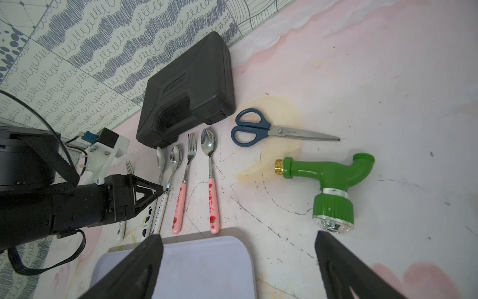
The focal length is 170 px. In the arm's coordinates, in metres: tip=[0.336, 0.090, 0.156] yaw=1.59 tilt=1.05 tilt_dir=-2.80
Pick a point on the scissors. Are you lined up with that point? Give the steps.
Scissors: at (259, 129)
Spot straight below the gripper: (294, 244)
Gap right in the picture ≈ -0.030 m
Gap up in the picture ≈ 0.157 m
Picture right, in the arm's axes = (cos(yaw), sin(yaw)) = (cos(1.59), sin(1.59)) = (-0.019, 1.000)
Picture up, in the arm's axes = (-sin(yaw), cos(yaw)) = (-1.000, -0.019)
Move = gap right × picture right + gap up × picture up = -0.030 × (-0.019, 1.000) + 0.157 × (-1.000, -0.019) = (-0.156, -0.033) m
Goal = tip + move = (0.336, 0.090) + (-0.156, -0.033) = (0.180, 0.057) m
Distance to move = √((-0.156)² + (-0.033)²) = 0.159 m
Lined up (within 0.02 m)? 0.159 ≥ 0.02, so no
